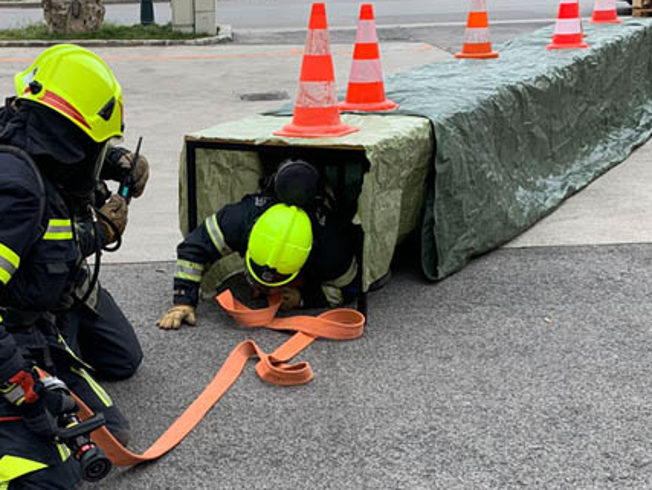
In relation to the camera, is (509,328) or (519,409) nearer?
(519,409)

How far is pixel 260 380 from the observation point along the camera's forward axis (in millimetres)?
4109

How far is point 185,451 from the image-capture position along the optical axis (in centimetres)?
352

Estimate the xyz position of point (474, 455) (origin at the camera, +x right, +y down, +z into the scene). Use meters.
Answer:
(0.53, 0.76, 3.48)

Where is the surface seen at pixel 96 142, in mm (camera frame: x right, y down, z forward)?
(-789, -352, 3285)

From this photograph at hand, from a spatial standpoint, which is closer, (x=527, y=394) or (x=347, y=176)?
(x=527, y=394)

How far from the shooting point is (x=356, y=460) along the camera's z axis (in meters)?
3.46

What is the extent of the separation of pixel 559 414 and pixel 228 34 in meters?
13.4

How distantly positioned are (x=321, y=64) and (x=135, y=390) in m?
2.04

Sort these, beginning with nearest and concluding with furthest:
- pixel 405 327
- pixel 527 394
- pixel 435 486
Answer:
1. pixel 435 486
2. pixel 527 394
3. pixel 405 327

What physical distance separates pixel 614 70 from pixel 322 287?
164 inches

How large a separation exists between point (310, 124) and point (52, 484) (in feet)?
8.14

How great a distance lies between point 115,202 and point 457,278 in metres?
2.05

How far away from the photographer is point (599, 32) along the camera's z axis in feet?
27.7

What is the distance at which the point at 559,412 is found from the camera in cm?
379

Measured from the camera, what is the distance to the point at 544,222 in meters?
6.25

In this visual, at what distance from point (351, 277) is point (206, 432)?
1.39m

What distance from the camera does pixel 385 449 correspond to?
353cm

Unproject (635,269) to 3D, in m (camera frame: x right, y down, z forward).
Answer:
(1.71, 0.13, 5.36)

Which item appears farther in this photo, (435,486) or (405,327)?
(405,327)

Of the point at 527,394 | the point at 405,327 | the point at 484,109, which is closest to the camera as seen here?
the point at 527,394

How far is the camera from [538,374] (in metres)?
4.11

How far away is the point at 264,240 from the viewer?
14.8 ft
